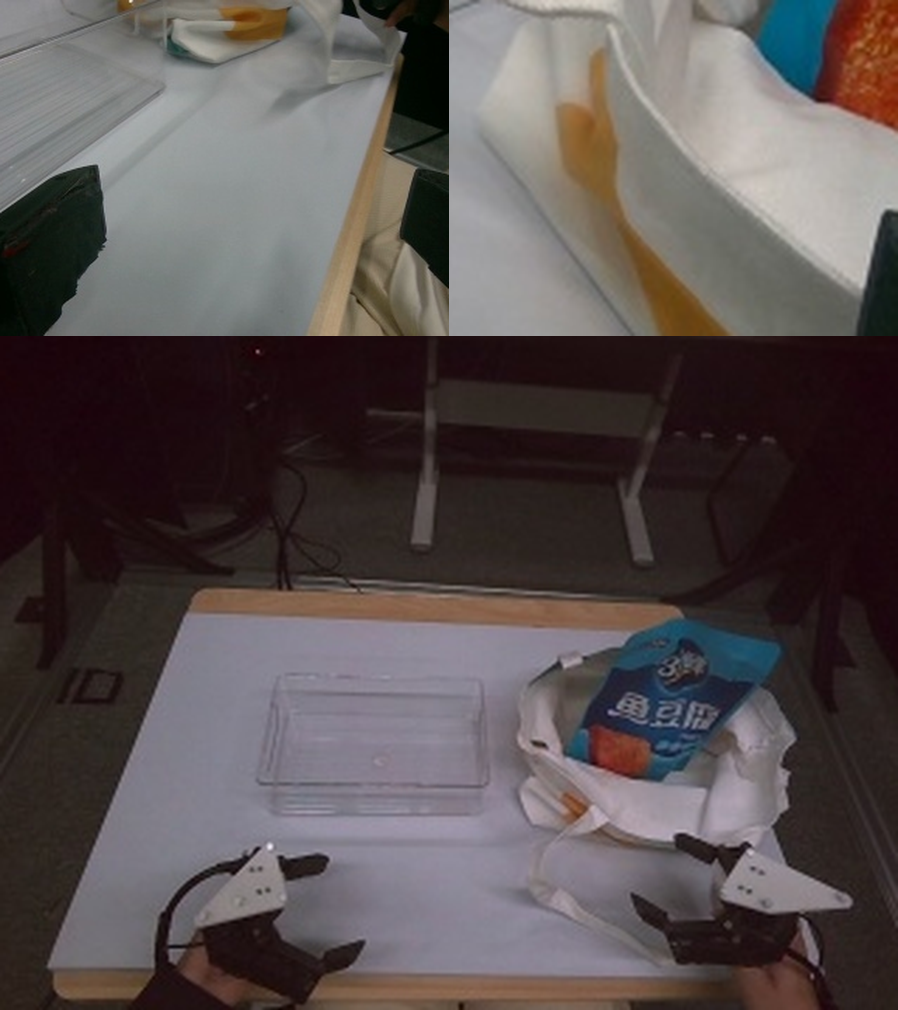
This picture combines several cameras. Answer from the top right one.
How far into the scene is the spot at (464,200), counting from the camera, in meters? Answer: I'd estimate 0.224 m.
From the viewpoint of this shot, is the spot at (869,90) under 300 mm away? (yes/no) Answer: yes
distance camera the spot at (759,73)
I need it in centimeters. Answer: 23.1 cm, roughly.
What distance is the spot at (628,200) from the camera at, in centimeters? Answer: Its depth is about 15.0 cm.
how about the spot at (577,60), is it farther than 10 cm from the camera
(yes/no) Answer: yes
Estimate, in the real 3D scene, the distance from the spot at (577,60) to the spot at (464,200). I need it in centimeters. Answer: Roughly 5.5 cm.
